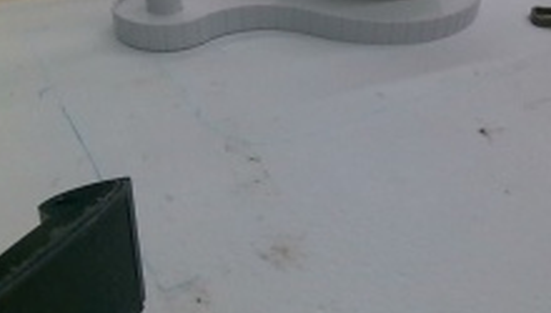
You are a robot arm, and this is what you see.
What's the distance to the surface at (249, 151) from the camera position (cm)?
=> Approximately 25.6 centimeters.
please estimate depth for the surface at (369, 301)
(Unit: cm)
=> 18.7 centimeters or so.
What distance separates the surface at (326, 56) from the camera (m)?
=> Around 0.334 meters.
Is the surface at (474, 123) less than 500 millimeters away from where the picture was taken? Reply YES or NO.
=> YES
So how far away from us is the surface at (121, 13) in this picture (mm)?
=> That's 337 millimeters.
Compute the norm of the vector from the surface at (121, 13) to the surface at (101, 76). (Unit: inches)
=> That's roughly 2.0 inches.
